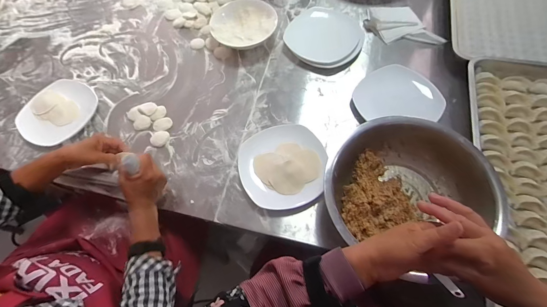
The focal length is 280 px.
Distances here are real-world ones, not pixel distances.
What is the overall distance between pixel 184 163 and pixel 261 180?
18.2cm

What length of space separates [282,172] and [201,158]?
0.606 ft

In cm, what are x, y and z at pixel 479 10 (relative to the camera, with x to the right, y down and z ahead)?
(56.4, -39.3, 76.5)

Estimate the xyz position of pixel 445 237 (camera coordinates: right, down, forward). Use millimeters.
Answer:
(197, 96, 318)

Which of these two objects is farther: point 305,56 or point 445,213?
point 305,56

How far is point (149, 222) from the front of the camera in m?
0.52

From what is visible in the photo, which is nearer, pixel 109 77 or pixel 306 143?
pixel 306 143

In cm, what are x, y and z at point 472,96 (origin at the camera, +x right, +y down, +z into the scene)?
(41.2, -11.7, 57.7)

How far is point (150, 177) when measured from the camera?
1.690 feet

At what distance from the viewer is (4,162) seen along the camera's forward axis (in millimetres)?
644

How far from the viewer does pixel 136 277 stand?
1.504ft

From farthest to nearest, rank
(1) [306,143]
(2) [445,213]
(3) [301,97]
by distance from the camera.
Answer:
1. (3) [301,97]
2. (1) [306,143]
3. (2) [445,213]

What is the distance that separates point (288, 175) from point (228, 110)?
0.22m

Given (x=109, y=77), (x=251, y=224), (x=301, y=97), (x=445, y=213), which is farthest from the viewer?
(x=109, y=77)

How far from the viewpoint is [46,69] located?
0.77 meters

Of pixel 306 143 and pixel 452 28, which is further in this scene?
pixel 452 28

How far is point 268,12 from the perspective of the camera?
2.438 ft

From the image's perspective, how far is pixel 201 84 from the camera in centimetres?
70.7

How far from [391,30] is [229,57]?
0.42 m

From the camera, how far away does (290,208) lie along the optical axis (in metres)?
0.55

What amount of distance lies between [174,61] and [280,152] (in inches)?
15.90

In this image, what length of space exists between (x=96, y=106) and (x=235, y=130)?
36.4 centimetres

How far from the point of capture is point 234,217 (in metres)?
0.56
